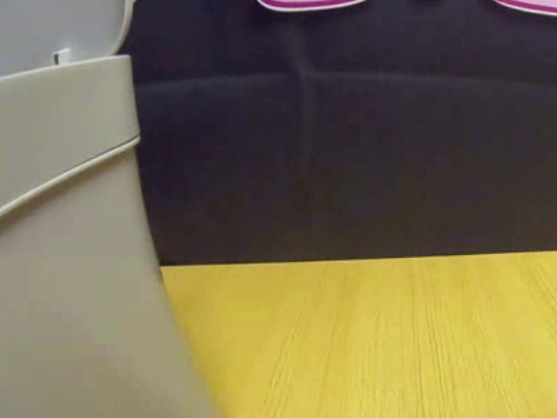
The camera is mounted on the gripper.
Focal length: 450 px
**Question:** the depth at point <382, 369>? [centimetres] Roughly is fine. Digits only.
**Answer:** 34

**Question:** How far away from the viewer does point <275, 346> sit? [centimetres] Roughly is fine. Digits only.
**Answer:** 40

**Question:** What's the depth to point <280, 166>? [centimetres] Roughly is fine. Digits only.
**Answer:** 47

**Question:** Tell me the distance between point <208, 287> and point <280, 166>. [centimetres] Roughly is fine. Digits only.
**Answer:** 18

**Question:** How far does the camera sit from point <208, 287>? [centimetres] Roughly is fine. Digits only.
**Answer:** 53

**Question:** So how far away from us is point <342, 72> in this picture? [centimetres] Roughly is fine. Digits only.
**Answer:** 41

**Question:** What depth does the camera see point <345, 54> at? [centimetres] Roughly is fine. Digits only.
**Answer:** 40

